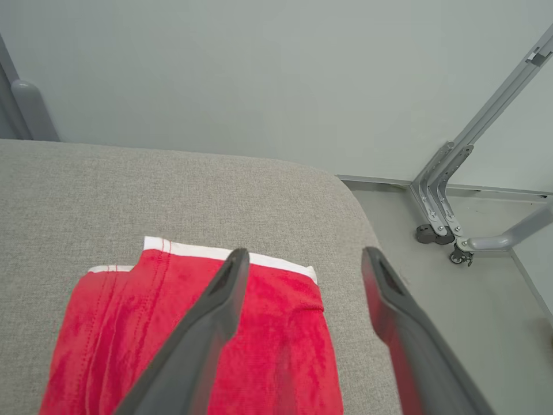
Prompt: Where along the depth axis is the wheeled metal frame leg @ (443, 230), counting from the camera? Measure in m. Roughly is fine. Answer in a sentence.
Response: The wheeled metal frame leg @ (443, 230) lies at roughly 0.80 m from the camera.

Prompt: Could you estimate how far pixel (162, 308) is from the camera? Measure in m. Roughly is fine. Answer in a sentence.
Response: Pixel (162, 308) is at a depth of 0.16 m.

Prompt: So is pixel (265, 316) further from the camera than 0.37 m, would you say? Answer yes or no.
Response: no

